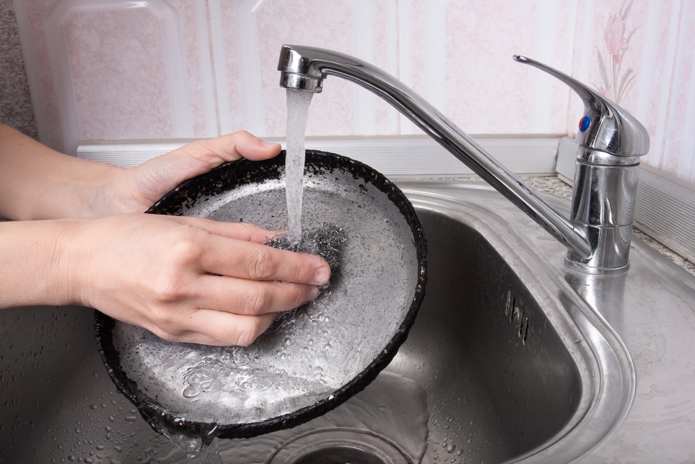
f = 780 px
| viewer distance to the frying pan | 52.3 centimetres |
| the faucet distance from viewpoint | 51.4 centimetres |
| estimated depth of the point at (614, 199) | 51.9 centimetres |
